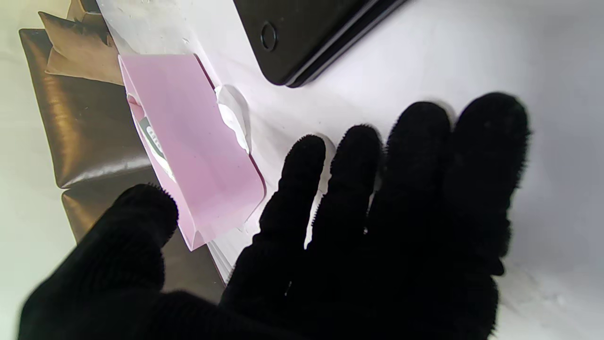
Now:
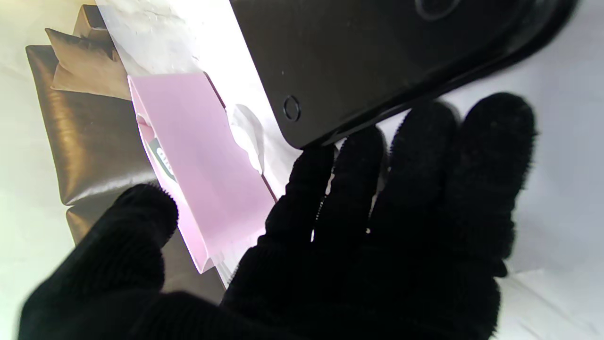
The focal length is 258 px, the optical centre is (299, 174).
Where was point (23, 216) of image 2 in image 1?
[19, 199]
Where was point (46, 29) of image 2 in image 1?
[39, 12]
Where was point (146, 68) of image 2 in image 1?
[139, 52]
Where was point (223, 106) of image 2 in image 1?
[213, 86]
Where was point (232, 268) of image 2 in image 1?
[225, 250]
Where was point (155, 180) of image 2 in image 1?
[149, 163]
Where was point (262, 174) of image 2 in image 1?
[249, 153]
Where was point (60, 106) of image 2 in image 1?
[54, 90]
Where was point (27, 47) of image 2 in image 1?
[20, 30]
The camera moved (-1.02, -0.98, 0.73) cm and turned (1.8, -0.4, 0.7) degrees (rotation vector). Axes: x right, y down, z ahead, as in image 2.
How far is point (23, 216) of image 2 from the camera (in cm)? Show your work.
In image 1: (19, 199)
Lens distortion: too large to triangulate
Estimated depth ≈ 40.4 cm
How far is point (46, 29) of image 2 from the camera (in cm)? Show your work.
In image 1: (39, 12)
Lens distortion: too large to triangulate
Estimated depth ≈ 58.8 cm
